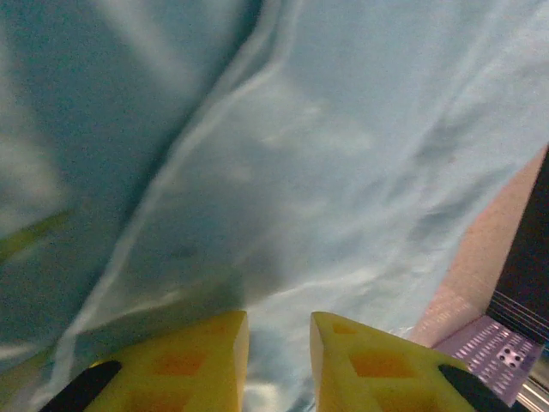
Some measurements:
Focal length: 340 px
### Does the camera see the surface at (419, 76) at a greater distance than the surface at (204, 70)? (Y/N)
Y

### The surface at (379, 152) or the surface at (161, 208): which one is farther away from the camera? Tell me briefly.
The surface at (379, 152) is deeper.

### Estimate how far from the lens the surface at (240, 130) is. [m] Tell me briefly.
Around 0.072 metres.

